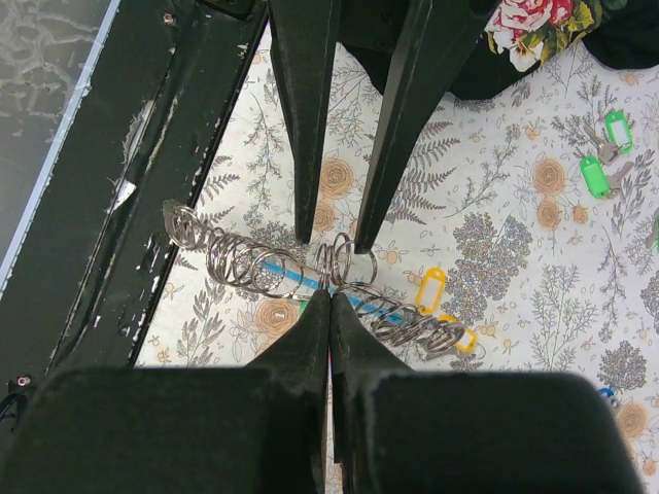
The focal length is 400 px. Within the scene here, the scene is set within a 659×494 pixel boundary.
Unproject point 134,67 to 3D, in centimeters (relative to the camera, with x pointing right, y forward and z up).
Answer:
(-18.5, 37.1, 17.1)

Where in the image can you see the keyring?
(242, 262)

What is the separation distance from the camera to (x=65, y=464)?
3.0cm

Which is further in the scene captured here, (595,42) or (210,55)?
(595,42)

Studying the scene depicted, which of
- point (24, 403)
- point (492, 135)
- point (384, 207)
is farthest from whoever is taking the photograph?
point (492, 135)

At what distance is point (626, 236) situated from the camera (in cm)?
45.1

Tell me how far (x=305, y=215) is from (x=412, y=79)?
0.164 feet

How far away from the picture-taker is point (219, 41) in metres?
0.386

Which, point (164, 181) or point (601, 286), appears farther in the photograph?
point (601, 286)

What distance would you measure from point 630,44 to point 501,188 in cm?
21.4

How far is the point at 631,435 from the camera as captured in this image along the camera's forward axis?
17.61 inches

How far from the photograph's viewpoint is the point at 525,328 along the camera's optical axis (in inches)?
16.91

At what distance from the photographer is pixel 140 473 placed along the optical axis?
0.096ft

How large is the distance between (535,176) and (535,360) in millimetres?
199

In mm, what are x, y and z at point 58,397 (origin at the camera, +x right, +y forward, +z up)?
(-23, 33, -12)

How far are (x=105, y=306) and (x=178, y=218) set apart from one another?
10.4 centimetres

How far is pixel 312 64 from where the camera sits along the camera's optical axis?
0.334 ft

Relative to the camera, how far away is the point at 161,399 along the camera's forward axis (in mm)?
33
